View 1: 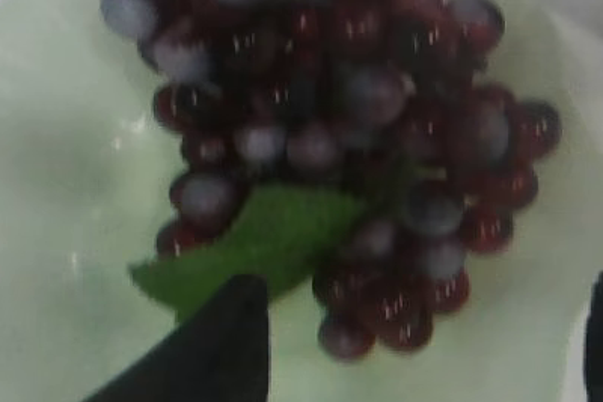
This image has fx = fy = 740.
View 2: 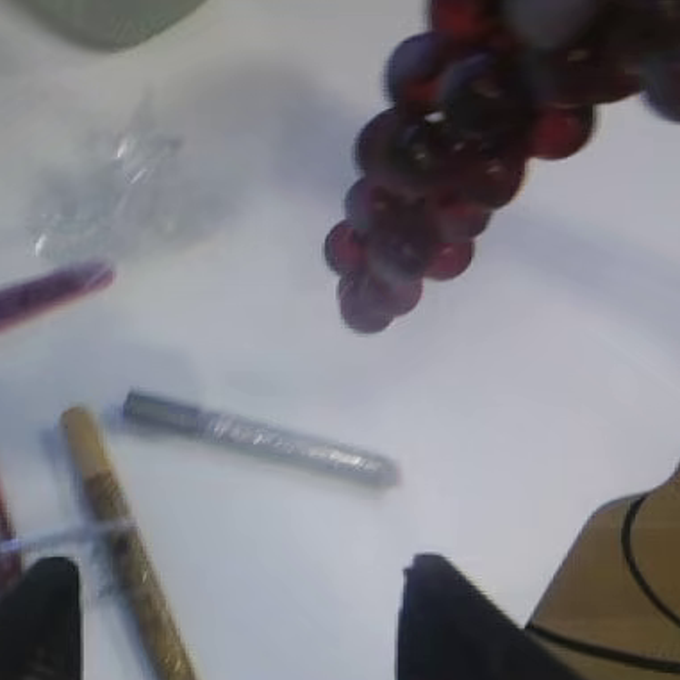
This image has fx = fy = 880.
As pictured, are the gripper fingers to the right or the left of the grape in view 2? Left
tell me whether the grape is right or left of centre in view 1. Left
